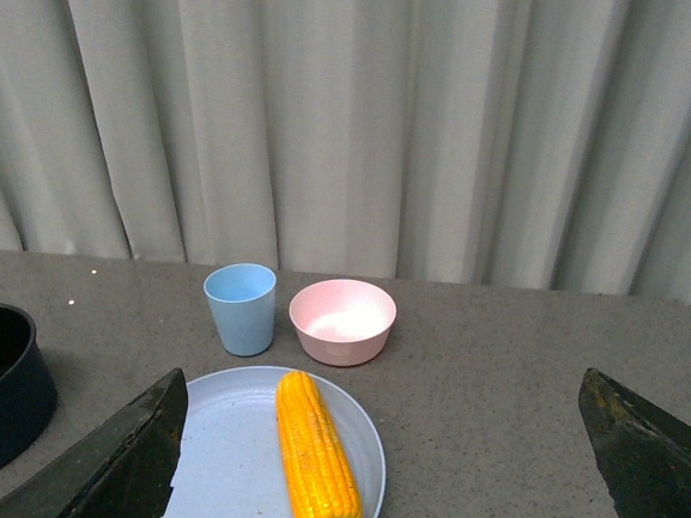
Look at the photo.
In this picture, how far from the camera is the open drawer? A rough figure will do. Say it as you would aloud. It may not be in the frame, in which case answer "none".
none
